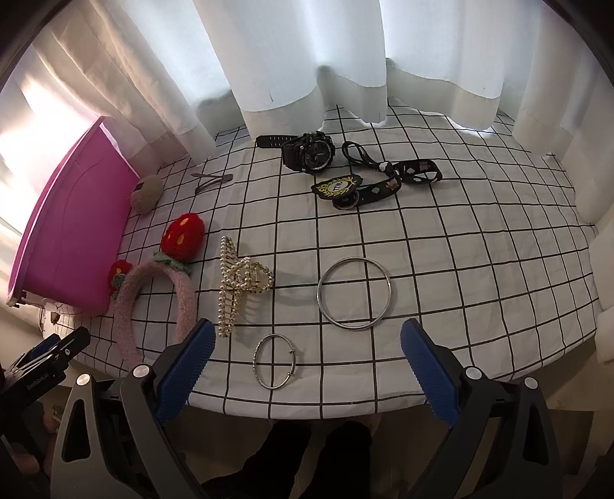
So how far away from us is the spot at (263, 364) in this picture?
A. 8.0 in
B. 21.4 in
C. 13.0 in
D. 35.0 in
A. 8.0 in
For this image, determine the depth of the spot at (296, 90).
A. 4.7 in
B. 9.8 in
B. 9.8 in
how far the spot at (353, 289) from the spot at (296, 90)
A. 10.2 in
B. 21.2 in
A. 10.2 in
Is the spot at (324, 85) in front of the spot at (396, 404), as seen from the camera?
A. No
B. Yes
A. No
